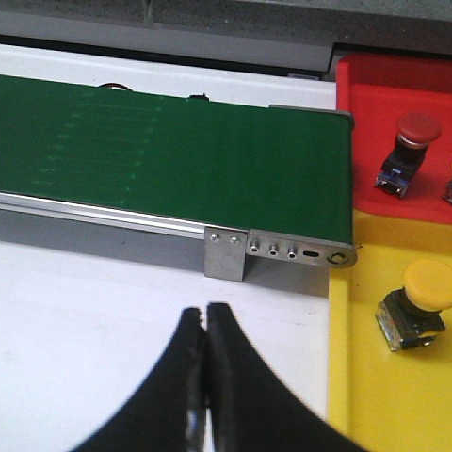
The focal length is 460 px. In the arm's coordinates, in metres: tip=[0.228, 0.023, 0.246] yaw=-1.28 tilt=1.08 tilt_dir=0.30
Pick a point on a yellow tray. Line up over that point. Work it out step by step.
Yellow tray: at (433, 397)
Spot straight below the gripper: below the picture
Offset right in the picture ≈ 0.153 m
Offset up in the picture ≈ 0.069 m
Picture right, in the arm's axes = (cos(yaw), sin(yaw)) = (cos(-1.28), sin(-1.28)) = (0.287, -0.958)
Picture up, in the arm's axes = (-sin(yaw), cos(yaw)) = (0.958, 0.287)
Move = offset right × picture right + offset up × picture up = 0.153 × (0.287, -0.958) + 0.069 × (0.958, 0.287) = (0.110, -0.127) m
Target = tip + move = (0.228, 0.023) + (0.110, -0.127) = (0.338, -0.104) m
Length of the move = √(0.110² + (-0.127)²) = 0.168 m
Lined up before moving (within 0.02 m)? 0.168 ≥ 0.02, so no
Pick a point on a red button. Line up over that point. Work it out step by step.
Red button: at (418, 127)
Spot straight below the gripper: below the picture
Offset right in the picture ≈ 0.180 m
Offset up in the picture ≈ 0.270 m
Picture right, in the arm's axes = (cos(yaw), sin(yaw)) = (cos(-1.28), sin(-1.28)) = (0.287, -0.958)
Picture up, in the arm's axes = (-sin(yaw), cos(yaw)) = (0.958, 0.287)
Move = offset right × picture right + offset up × picture up = 0.180 × (0.287, -0.958) + 0.270 × (0.958, 0.287) = (0.310, -0.095) m
Target = tip + move = (0.228, 0.023) + (0.310, -0.095) = (0.538, -0.072) m
Length of the move = √(0.310² + (-0.095)²) = 0.324 m
Lined up before moving (within 0.02 m)? 0.324 ≥ 0.02, so no
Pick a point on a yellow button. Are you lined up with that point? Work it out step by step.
Yellow button: at (433, 286)
Spot straight below the gripper: below the picture
Offset right in the picture ≈ 0.142 m
Offset up in the picture ≈ 0.113 m
Picture right, in the arm's axes = (cos(yaw), sin(yaw)) = (cos(-1.28), sin(-1.28)) = (0.287, -0.958)
Picture up, in the arm's axes = (-sin(yaw), cos(yaw)) = (0.958, 0.287)
Move = offset right × picture right + offset up × picture up = 0.142 × (0.287, -0.958) + 0.113 × (0.958, 0.287) = (0.149, -0.104) m
Target = tip + move = (0.228, 0.023) + (0.149, -0.104) = (0.377, -0.081) m
Length of the move = √(0.149² + (-0.104)²) = 0.182 m
Lined up (within 0.02 m)? 0.182 ≥ 0.02, so no
